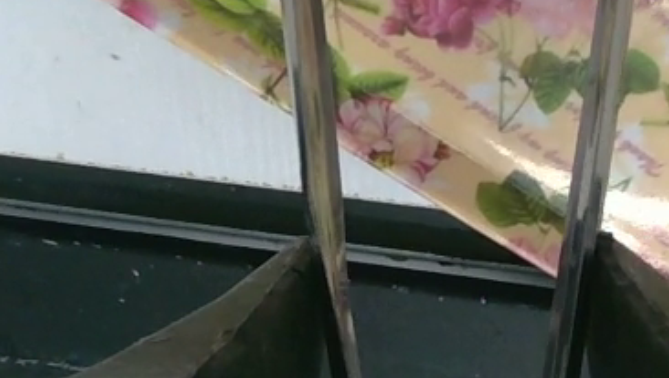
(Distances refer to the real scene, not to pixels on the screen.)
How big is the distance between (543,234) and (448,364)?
0.080m

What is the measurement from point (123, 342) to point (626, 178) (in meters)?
0.207

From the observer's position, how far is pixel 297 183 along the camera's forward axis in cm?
25.9

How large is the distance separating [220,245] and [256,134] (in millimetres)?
56

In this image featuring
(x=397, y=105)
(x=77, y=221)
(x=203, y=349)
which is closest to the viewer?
(x=203, y=349)

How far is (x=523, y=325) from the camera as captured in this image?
0.271 metres

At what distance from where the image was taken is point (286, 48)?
0.227 metres

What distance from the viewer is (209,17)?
0.225 meters

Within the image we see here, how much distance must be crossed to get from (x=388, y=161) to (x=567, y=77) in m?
0.056

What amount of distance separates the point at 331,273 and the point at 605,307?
5.3cm

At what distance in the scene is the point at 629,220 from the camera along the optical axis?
229mm

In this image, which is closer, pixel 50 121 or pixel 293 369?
pixel 293 369

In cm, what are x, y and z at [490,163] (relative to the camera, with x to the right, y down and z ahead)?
(4.7, -0.8, 23.1)

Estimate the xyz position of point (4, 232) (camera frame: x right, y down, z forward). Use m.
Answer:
(-0.119, 0.016, 0.313)

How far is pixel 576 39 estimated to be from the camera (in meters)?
0.201

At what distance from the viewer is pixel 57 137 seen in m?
0.274

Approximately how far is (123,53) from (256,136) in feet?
0.152

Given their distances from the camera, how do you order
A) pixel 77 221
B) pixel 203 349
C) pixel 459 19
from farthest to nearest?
pixel 77 221 → pixel 459 19 → pixel 203 349

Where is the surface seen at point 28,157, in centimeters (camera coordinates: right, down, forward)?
(-10.3, -1.1, 28.9)

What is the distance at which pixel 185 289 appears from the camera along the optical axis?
30.5 cm

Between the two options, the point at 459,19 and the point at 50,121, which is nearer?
the point at 459,19

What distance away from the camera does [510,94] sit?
8.51 inches
